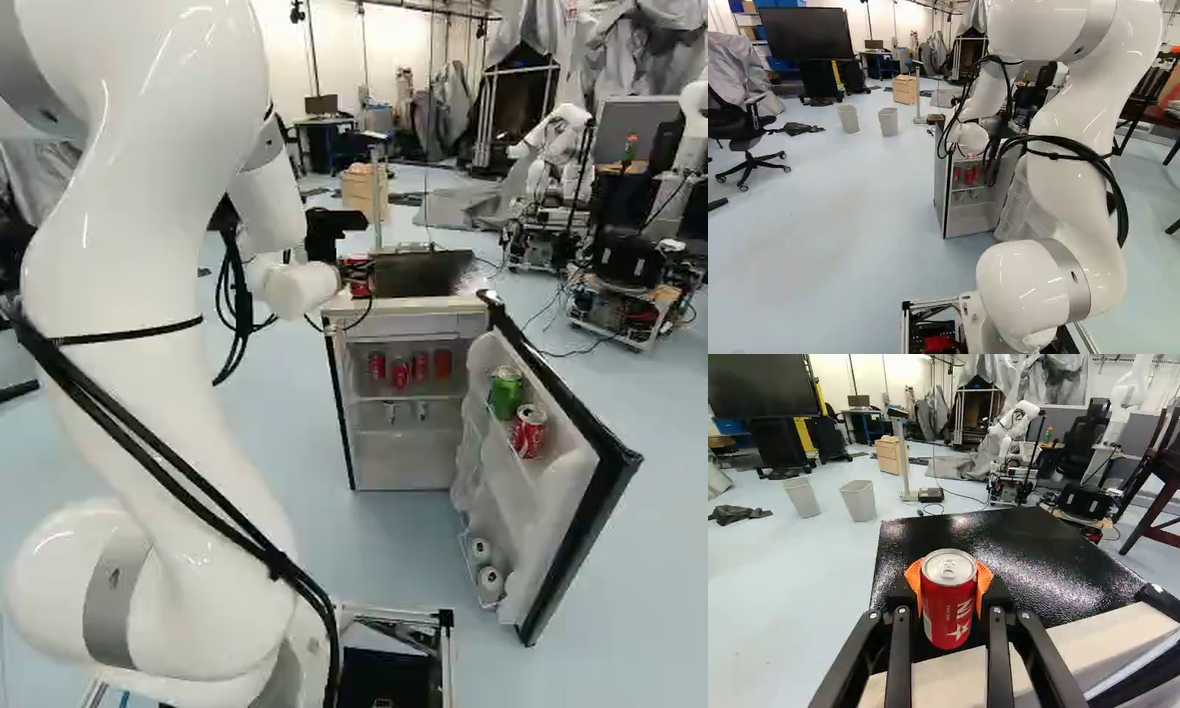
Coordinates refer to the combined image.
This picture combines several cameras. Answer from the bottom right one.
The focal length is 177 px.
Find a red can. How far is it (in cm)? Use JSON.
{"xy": [949, 608], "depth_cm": 16.9}
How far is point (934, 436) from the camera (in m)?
7.174
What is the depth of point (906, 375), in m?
6.327
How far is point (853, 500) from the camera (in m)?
1.790
